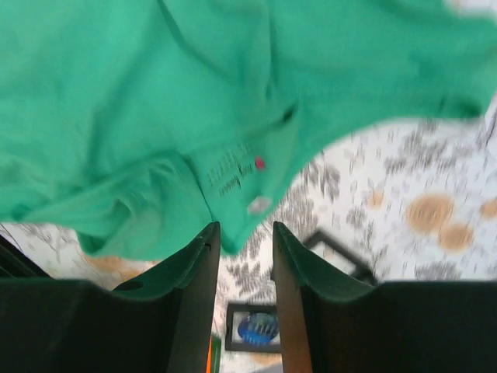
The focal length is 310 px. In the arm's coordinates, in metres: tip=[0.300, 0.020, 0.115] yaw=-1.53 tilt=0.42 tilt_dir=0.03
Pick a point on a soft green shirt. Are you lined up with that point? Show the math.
Soft green shirt: pixel (144, 108)
Going straight down, the gripper lands at: (247, 158)
Error right in the image ≈ -0.075 m
Error up in the image ≈ 0.039 m
Image right, in the arm's axes = (cos(yaw), sin(yaw)) = (cos(-1.53), sin(-1.53)) = (0.041, -0.999)
Image up, in the arm's axes = (-sin(yaw), cos(yaw)) = (0.999, 0.041)
Move = error right * image right + error up * image up = -0.075 * (0.041, -0.999) + 0.039 * (0.999, 0.041) = (0.036, 0.077) m
Goal = tip + move = (0.300, 0.020) + (0.036, 0.077) = (0.336, 0.097) m
Length of the move = sqrt(0.036^2 + 0.077^2) = 0.085 m
Lined up (within 0.02 m)? 0.085 >= 0.02, so no
